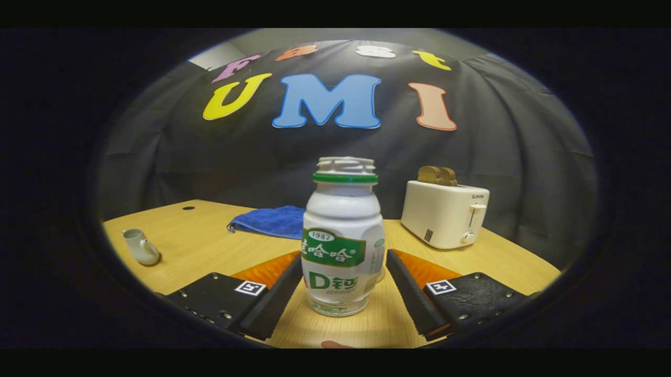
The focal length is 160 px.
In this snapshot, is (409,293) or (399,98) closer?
(409,293)

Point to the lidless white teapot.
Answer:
(140,247)

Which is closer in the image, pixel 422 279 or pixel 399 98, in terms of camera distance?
pixel 422 279

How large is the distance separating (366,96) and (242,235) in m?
0.574

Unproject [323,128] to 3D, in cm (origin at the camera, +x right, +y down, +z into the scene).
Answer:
(-3.9, -25.2, 43.6)

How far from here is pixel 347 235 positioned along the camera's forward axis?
88 millimetres

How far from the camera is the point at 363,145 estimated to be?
1.463 ft

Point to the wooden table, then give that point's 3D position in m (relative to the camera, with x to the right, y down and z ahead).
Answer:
(209, 251), at (-0.242, 0.110, 0.208)

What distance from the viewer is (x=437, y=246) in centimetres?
28.1

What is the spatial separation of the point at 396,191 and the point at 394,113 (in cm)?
29.5

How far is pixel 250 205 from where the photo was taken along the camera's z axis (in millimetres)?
523

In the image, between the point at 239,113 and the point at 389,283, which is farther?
the point at 239,113

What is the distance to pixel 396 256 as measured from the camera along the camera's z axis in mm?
127

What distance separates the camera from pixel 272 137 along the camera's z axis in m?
0.450

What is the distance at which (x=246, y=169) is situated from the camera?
0.484 meters

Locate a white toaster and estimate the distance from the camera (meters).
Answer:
(446, 212), 0.262 meters

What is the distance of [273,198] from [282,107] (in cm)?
36.3

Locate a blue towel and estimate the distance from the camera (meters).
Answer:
(270,220), 0.351 meters

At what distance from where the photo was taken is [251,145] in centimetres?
45.8

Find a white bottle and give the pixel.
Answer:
[343,235]

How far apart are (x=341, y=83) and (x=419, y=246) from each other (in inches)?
23.55

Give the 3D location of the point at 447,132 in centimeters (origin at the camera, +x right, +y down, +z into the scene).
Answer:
(40.2, -27.9, 39.7)
